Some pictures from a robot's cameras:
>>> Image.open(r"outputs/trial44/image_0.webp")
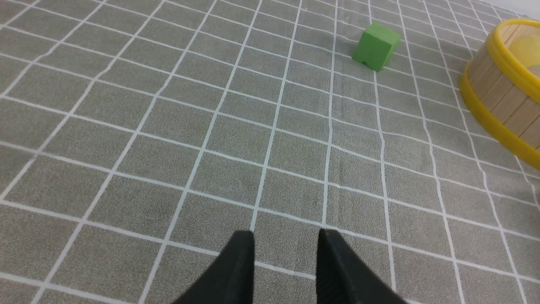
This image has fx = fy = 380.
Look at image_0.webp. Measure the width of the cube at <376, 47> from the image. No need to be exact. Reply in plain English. The estimated width of the cube at <376, 47> is 4 centimetres.
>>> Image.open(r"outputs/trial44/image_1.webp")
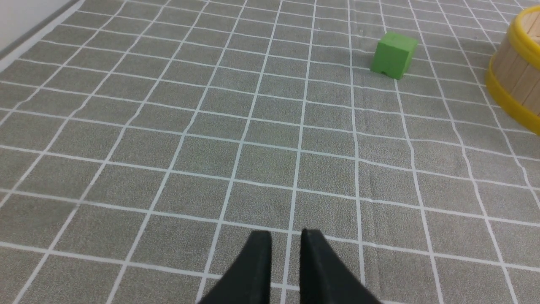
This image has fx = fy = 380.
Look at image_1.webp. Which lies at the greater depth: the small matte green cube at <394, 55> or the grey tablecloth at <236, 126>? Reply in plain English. From the camera's viewpoint, the farther of the small matte green cube at <394, 55> and the grey tablecloth at <236, 126> is the small matte green cube.
